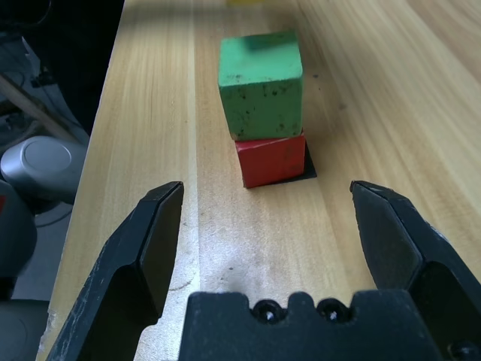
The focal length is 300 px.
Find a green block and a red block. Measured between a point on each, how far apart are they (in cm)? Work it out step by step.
Green block: at (261, 65), depth ≈ 14.2 cm
Red block: at (269, 161), depth ≈ 17.9 cm
Offset in the image plane ≈ 4.4 cm
Depth offset = 17.9 - 14.2 = 3.7 cm
Total distance = √(offset in the image plane² + depth offset²) = √(4.4² + 3.7²) = 5.7 cm
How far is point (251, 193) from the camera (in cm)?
19.5
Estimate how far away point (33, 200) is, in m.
0.410
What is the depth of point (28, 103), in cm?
107.5
